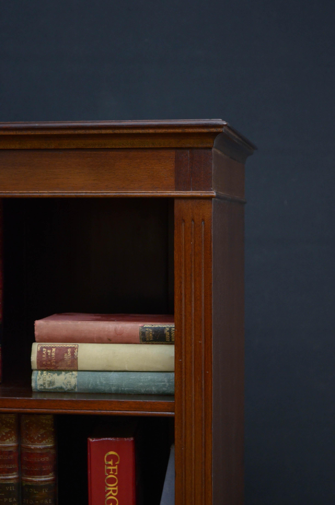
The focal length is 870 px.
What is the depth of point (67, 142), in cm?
107.6
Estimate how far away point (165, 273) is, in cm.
134.3
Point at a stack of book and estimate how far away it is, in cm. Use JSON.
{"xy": [104, 354], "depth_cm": 112.8}
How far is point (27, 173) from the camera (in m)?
1.090
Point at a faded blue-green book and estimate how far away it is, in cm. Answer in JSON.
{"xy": [103, 382], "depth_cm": 112.8}
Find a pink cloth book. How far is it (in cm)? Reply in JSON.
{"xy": [105, 328], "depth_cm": 112.9}
